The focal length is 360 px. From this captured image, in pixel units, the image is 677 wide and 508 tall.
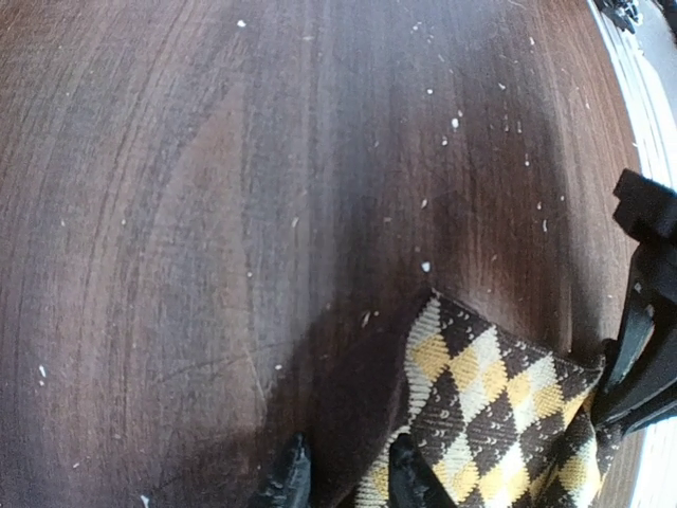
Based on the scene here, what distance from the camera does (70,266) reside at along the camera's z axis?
7.9cm

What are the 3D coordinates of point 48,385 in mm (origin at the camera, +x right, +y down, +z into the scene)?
(-85, 34, 72)

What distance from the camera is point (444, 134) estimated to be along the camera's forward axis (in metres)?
0.128

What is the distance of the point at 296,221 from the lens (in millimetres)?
104

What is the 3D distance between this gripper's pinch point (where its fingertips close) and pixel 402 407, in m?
0.020

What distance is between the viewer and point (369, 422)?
0.095 m

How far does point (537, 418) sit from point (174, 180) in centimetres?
15.7

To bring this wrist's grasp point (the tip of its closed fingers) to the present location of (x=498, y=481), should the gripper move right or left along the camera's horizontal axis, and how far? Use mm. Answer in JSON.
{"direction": "right", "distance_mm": 57}

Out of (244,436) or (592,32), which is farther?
(592,32)

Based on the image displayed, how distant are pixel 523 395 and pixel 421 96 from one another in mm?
123

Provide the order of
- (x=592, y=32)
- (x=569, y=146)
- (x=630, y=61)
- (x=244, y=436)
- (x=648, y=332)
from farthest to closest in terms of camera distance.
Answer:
1. (x=630, y=61)
2. (x=592, y=32)
3. (x=569, y=146)
4. (x=648, y=332)
5. (x=244, y=436)

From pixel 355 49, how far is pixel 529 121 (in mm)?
91

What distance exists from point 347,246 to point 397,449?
6.0 cm

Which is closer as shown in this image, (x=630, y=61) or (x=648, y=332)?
(x=648, y=332)

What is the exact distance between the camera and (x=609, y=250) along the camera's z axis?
163mm

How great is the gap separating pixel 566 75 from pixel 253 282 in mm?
219

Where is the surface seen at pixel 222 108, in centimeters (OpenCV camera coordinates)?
(-3.9, -4.9, 10.0)

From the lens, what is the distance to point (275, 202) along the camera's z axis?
0.336ft

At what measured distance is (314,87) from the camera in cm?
11.1

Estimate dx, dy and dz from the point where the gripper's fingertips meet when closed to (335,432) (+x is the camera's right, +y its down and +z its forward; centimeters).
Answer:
(-0.4, -0.5, 0.2)

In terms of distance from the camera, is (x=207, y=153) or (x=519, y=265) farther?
(x=519, y=265)

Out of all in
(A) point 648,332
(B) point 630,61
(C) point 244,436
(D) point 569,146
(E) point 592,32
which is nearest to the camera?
(C) point 244,436

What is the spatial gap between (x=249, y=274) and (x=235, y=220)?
0.052ft

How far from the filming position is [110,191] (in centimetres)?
8.6

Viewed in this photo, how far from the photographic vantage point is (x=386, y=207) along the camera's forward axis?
0.115 m

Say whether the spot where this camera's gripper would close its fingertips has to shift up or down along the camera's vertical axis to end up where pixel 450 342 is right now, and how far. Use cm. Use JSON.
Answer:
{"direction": "up", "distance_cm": 2.7}

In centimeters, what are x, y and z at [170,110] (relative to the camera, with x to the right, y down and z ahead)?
(-5.5, -4.8, 9.4)
